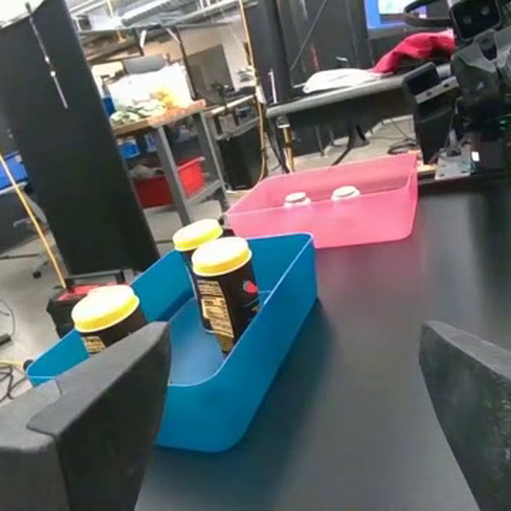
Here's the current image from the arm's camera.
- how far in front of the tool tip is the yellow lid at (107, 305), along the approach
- 22.2 centimetres.
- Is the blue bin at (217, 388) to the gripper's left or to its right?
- Left.
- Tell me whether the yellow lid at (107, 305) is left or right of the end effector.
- Left.
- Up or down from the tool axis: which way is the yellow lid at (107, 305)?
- Down.
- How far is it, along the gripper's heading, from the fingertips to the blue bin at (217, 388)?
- 16.1 centimetres.
